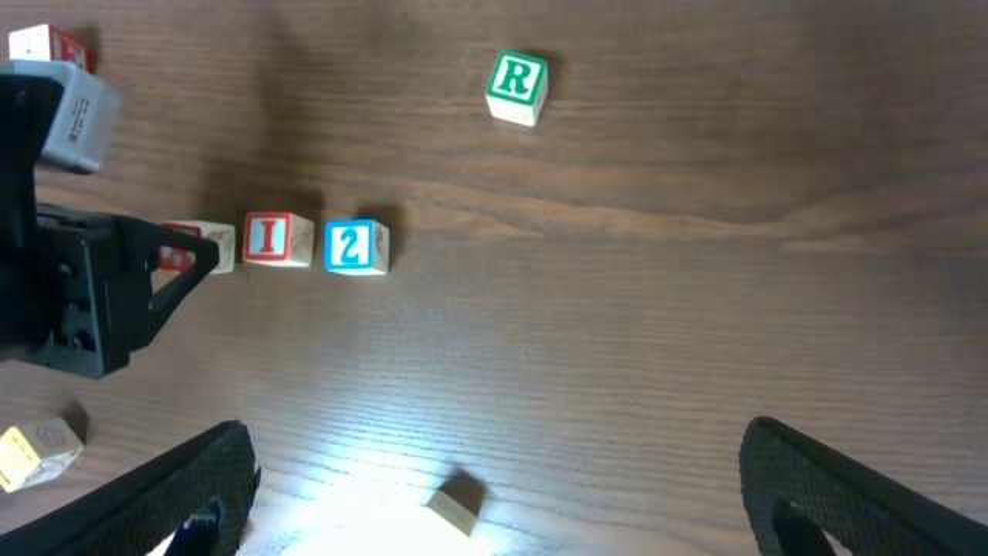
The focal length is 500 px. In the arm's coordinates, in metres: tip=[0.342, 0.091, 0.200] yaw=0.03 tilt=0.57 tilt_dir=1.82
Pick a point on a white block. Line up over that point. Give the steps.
White block: pixel (280, 232)
Going straight down, the gripper lands at: (538, 378)
Offset right in the picture ≈ -0.153 m
Offset up in the picture ≈ 0.086 m
Picture right, in the arm's axes = (cos(yaw), sin(yaw)) = (cos(0.03), sin(0.03)) = (1.000, 0.030)
Picture up, in the arm's axes = (-sin(yaw), cos(yaw)) = (-0.030, 1.000)
Move = offset right · picture right + offset up · picture up = -0.153 · (1.000, 0.030) + 0.086 · (-0.030, 1.000) = (-0.156, 0.081) m
New position = tip + move = (0.342, 0.091) + (-0.156, 0.081) = (0.186, 0.172) m
Distance to move = √((-0.156)² + 0.081²) = 0.176 m
Lined up before the move (within 0.02 m)? 0.176 ≥ 0.02, so no
